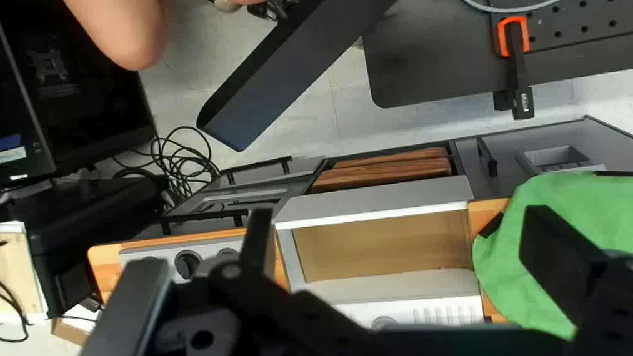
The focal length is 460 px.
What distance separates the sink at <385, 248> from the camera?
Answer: 87.1 centimetres
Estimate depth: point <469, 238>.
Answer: 81.4 centimetres
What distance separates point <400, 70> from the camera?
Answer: 52.0 centimetres
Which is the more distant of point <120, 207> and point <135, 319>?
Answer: point <120, 207>
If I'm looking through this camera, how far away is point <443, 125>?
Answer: 129.1 centimetres
